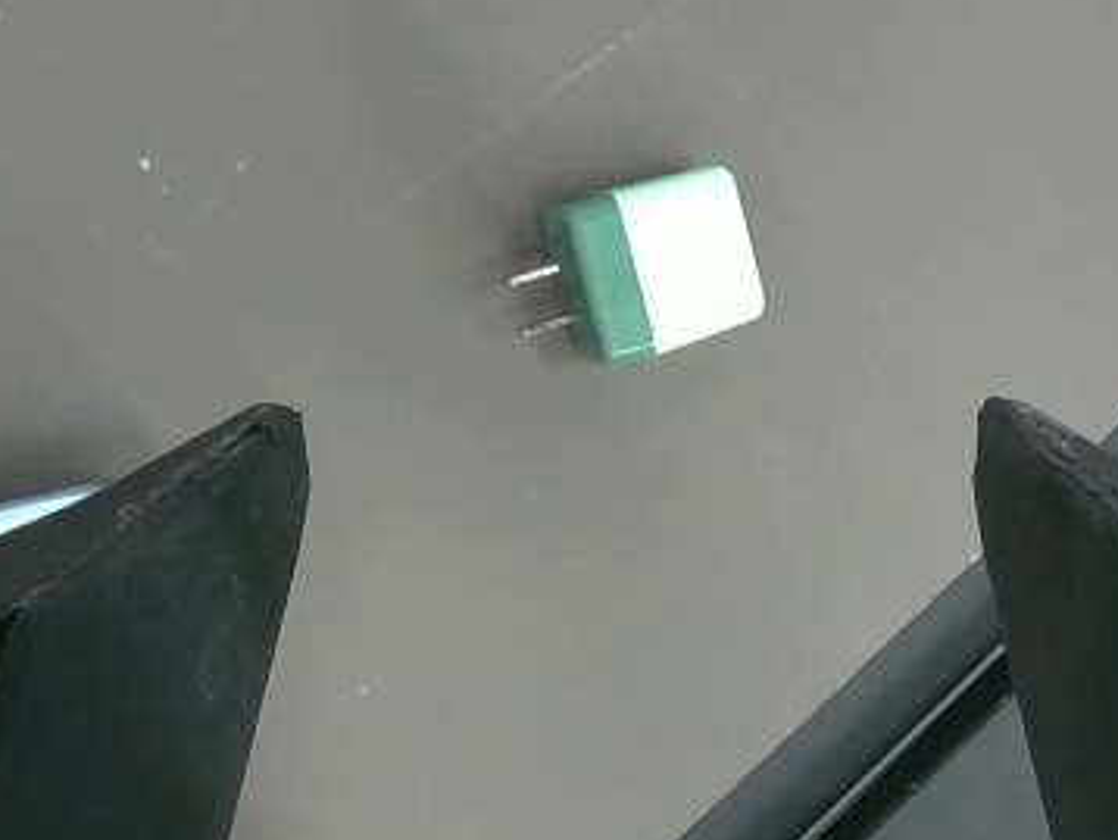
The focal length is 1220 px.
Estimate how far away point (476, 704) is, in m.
0.31
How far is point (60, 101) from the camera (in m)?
0.28
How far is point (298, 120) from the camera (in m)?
0.29
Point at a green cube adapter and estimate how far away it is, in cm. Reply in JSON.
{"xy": [651, 266], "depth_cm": 29.5}
